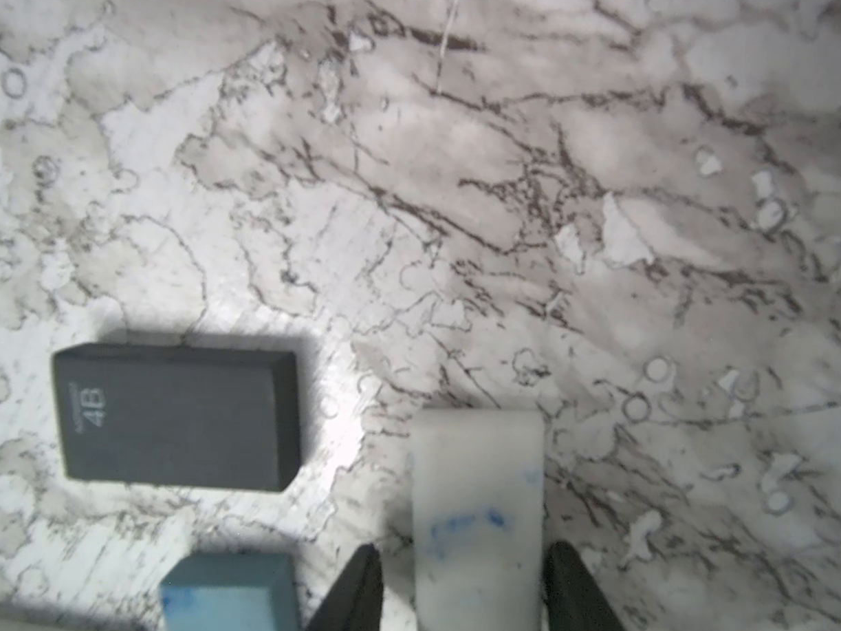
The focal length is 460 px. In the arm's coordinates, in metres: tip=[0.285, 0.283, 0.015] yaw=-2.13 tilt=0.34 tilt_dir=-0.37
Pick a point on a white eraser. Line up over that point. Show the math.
White eraser: at (476, 472)
Spot straight below the gripper: (468, 578)
Offset right in the image ≈ 0.002 m
Offset up in the image ≈ 0.024 m
Image right, in the arm's axes = (cos(yaw), sin(yaw)) = (cos(-2.13), sin(-2.13)) = (-0.531, -0.848)
Image up, in the arm's axes = (-sin(yaw), cos(yaw)) = (0.848, -0.531)
Move = offset right · image right + offset up · image up = 0.002 · (-0.531, -0.848) + 0.024 · (0.848, -0.531) = (0.019, -0.014) m
Target = tip + move = (0.285, 0.283) + (0.019, -0.014) = (0.304, 0.269) m
Length of the move = √(0.019² + (-0.014)²) = 0.024 m
Lined up before the move (within 0.02 m)? 0.024 ≥ 0.02, so no
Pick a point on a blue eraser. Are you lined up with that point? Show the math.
Blue eraser: at (228, 621)
Spot straight below the gripper: (468, 578)
Offset right in the image ≈ -0.050 m
Offset up in the image ≈ -0.010 m
Image right, in the arm's axes = (cos(yaw), sin(yaw)) = (cos(-2.13), sin(-2.13)) = (-0.531, -0.848)
Image up, in the arm's axes = (-sin(yaw), cos(yaw)) = (0.848, -0.531)
Move = offset right · image right + offset up · image up = -0.050 · (-0.531, -0.848) + (-0.010) · (0.848, -0.531) = (0.018, 0.048) m
Target = tip + move = (0.285, 0.283) + (0.018, 0.048) = (0.303, 0.331) m
Length of the move = √(0.018² + 0.048²) = 0.051 m
Lined up (within 0.02 m)? 0.051 ≥ 0.02, so no
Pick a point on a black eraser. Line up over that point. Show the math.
Black eraser: at (176, 417)
Spot straight below the gripper: (468, 578)
Offset right in the image ≈ -0.057 m
Offset up in the image ≈ 0.032 m
Image right, in the arm's axes = (cos(yaw), sin(yaw)) = (cos(-2.13), sin(-2.13)) = (-0.531, -0.848)
Image up, in the arm's axes = (-sin(yaw), cos(yaw)) = (0.848, -0.531)
Move = offset right · image right + offset up · image up = -0.057 · (-0.531, -0.848) + 0.032 · (0.848, -0.531) = (0.057, 0.031) m
Target = tip + move = (0.285, 0.283) + (0.057, 0.031) = (0.342, 0.314) m
Length of the move = √(0.057² + 0.031²) = 0.065 m
Lined up before the move (within 0.02 m)? 0.065 ≥ 0.02, so no
